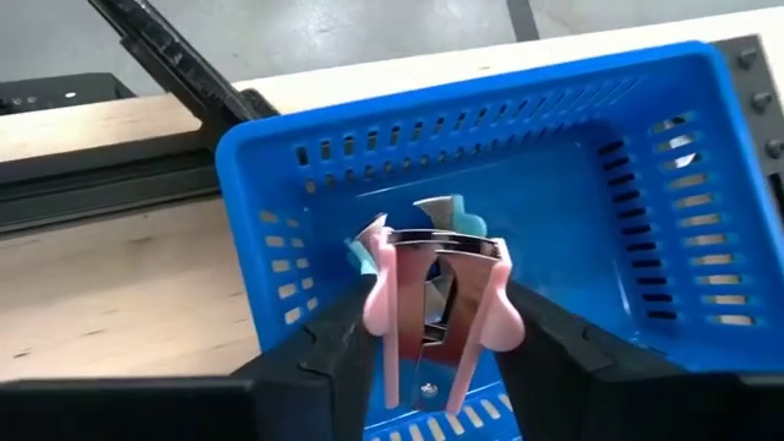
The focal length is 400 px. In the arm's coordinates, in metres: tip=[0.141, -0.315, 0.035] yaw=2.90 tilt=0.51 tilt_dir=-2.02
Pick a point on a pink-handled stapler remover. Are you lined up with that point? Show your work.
Pink-handled stapler remover: pixel (435, 300)
Where the gripper would land: (437, 288)
Error right in the image ≈ -0.002 m
Error up in the image ≈ -0.004 m
Image right, in the arm's axes = (cos(yaw), sin(yaw)) = (cos(2.90), sin(2.90)) = (-0.971, 0.239)
Image up, in the arm's axes = (-sin(yaw), cos(yaw)) = (-0.239, -0.971)
Move = error right × image right + error up × image up = -0.002 × (-0.971, 0.239) + (-0.004) × (-0.239, -0.971) = (0.003, 0.003) m
Target = tip + move = (0.141, -0.315) + (0.003, 0.003) = (0.144, -0.312) m
Length of the move = √(0.003² + 0.003²) = 0.004 m
Lined up (within 0.02 m)? 0.004 < 0.02, so yes
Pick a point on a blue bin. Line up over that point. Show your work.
Blue bin: pixel (613, 221)
Where the gripper would land: (437, 288)
Error right in the image ≈ 0.086 m
Error up in the image ≈ 0.026 m
Image right, in the arm's axes = (cos(yaw), sin(yaw)) = (cos(2.90), sin(2.90)) = (-0.971, 0.239)
Image up, in the arm's axes = (-sin(yaw), cos(yaw)) = (-0.239, -0.971)
Move = error right × image right + error up × image up = 0.086 × (-0.971, 0.239) + 0.026 × (-0.239, -0.971) = (-0.090, -0.005) m
Target = tip + move = (0.141, -0.315) + (-0.090, -0.005) = (0.051, -0.320) m
Length of the move = √((-0.090)² + (-0.005)²) = 0.090 m
Lined up before moving (within 0.02 m)? 0.090 ≥ 0.02, so no
